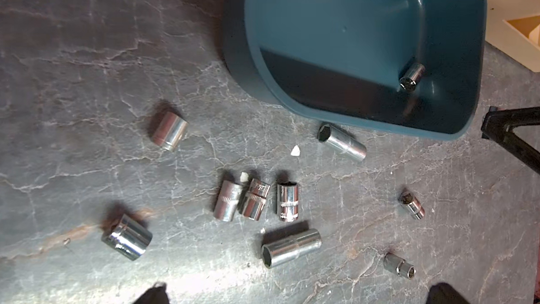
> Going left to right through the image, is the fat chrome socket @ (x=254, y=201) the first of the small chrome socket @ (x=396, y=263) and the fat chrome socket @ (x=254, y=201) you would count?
yes
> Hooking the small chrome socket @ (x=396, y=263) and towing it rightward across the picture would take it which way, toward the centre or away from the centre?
away from the centre
